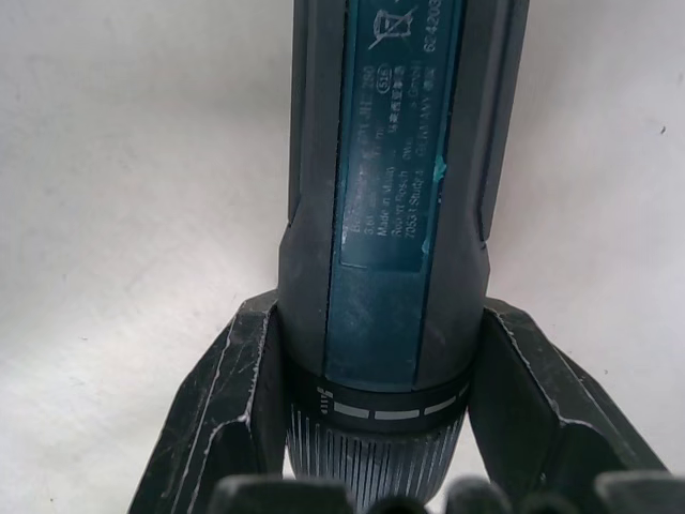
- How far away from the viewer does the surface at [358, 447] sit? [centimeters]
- Approx. 7.5 cm
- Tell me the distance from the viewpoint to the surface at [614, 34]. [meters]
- Approx. 0.076 m
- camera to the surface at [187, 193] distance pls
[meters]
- Approx. 0.088 m
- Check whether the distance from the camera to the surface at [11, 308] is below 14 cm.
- Yes
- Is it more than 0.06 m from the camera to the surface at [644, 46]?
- Yes
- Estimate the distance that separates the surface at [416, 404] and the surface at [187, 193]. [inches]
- Approx. 2.4 in
